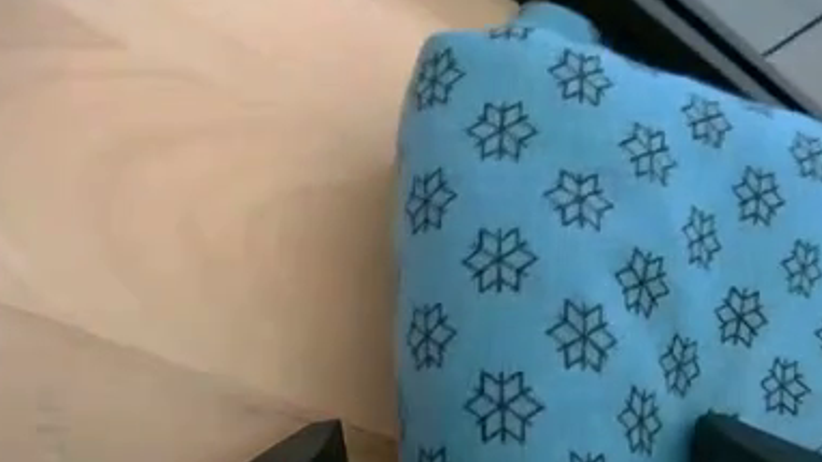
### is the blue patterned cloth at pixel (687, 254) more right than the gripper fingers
yes

